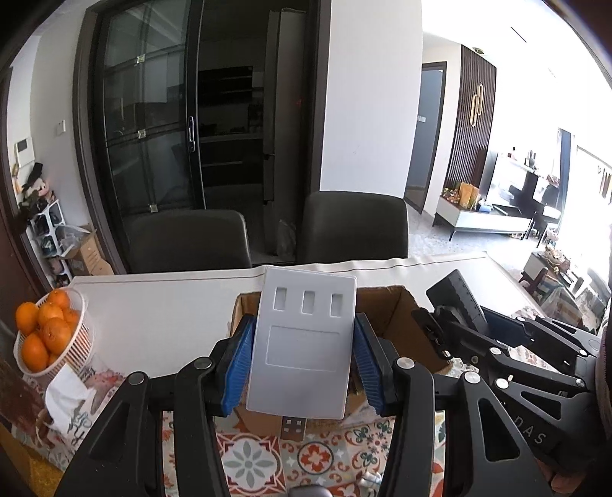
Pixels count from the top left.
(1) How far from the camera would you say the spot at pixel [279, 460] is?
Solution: 0.235 m
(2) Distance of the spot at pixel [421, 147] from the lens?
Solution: 3.207 m
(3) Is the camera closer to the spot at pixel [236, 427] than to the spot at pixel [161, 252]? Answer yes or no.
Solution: Yes
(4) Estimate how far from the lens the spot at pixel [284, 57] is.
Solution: 1.031 m
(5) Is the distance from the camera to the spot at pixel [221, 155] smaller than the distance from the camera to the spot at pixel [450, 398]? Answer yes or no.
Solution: No
